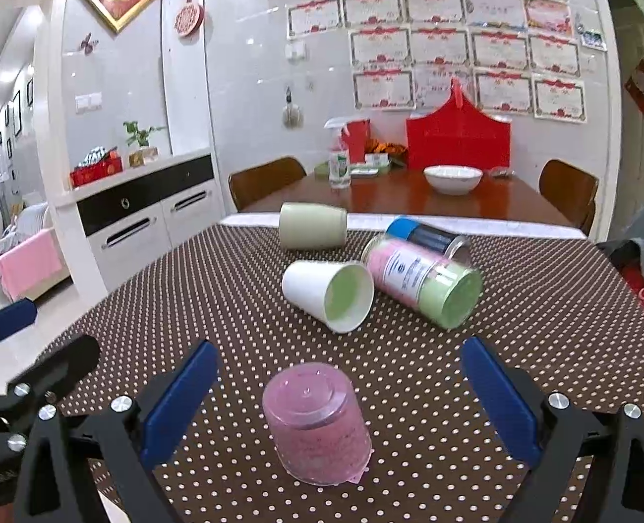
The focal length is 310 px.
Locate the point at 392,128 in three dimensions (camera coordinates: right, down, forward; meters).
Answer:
(0.311, -0.599, 1.256)

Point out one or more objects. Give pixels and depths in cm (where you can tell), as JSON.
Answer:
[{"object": "dotted tablecloth", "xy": [438, 368], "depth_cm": 25.6}, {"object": "pale green cup", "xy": [314, 225], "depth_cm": 48.6}, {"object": "clear pink plastic cup", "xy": [316, 425]}, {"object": "blue-capped can", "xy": [425, 237], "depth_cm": 37.5}, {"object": "white paper cup", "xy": [331, 296]}, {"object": "white bowl", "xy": [452, 178], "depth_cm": 72.3}]

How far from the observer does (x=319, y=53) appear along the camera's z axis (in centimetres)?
119.5

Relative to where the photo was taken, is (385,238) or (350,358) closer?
(350,358)

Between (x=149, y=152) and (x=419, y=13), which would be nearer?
(x=419, y=13)

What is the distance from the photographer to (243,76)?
1358 mm

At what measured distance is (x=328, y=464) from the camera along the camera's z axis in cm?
15.9

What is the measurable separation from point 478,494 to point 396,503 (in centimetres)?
5.6

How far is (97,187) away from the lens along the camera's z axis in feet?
3.137

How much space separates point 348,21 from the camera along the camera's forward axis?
107.7cm

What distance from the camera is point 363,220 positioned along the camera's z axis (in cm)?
62.5

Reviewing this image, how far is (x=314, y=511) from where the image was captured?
0.151 m

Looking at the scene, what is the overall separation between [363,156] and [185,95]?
115.4 centimetres

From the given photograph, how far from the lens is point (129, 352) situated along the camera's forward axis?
1.017ft

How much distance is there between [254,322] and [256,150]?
138.3cm

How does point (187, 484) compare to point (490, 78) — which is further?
point (490, 78)

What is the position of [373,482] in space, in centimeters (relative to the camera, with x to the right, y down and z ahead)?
(3.3, 15.2, 16.8)

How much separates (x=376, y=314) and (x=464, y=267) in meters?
0.113
